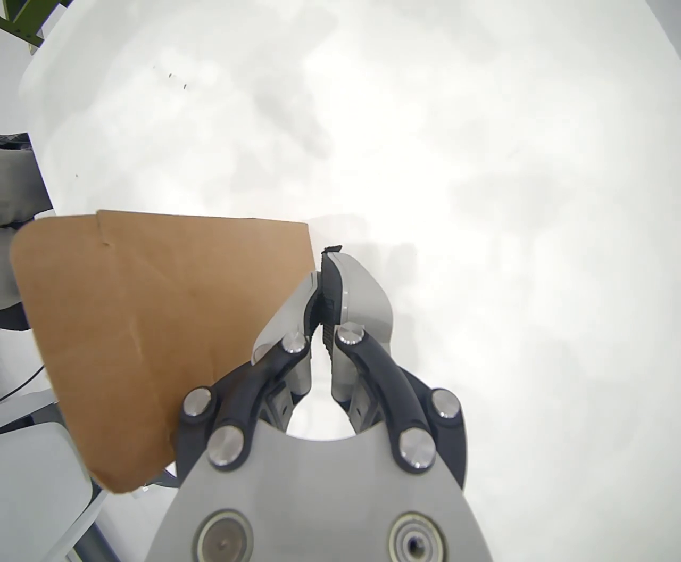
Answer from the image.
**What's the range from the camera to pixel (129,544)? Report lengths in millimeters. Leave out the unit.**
1329

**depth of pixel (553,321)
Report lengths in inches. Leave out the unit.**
7.0

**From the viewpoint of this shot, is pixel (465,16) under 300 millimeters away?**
yes

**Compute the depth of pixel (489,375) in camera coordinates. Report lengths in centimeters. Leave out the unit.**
19.8

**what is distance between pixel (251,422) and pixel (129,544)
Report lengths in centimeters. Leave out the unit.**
228.4

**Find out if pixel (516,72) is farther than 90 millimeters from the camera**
yes

